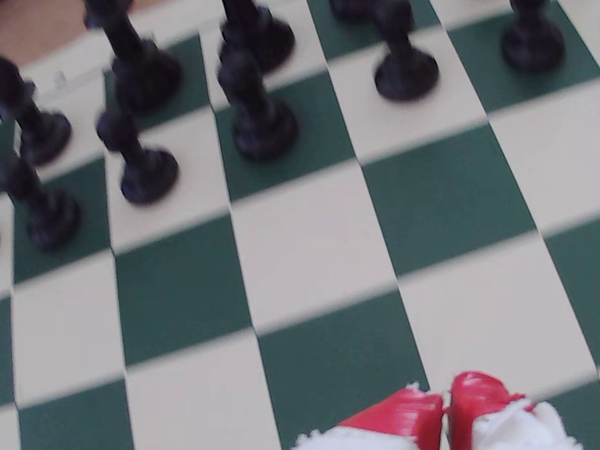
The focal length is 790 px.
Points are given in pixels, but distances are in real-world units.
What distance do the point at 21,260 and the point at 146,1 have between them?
4.08 inches

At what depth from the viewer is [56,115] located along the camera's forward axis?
9.46 inches

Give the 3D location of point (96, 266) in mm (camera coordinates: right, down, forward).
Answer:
(-58, 11, 215)

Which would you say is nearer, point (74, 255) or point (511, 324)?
point (511, 324)

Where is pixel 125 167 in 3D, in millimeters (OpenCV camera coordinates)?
(-49, -16, 216)

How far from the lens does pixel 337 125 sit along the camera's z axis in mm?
216

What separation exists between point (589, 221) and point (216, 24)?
134 millimetres

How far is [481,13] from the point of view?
22.3 centimetres

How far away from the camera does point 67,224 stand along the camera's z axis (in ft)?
0.72

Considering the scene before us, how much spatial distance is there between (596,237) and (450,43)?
74mm

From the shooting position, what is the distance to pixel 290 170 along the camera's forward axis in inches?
8.38

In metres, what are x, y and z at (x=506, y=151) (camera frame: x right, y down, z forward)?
(0.053, -0.019, 0.199)

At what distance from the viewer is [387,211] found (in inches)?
7.84

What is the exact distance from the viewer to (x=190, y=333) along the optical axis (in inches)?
7.71

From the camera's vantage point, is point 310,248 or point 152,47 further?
point 152,47

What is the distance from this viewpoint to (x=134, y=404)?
19.0 cm

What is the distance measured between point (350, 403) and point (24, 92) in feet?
0.44

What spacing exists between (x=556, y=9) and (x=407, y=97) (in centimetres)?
5.5

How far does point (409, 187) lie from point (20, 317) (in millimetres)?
117

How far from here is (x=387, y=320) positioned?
7.24 inches
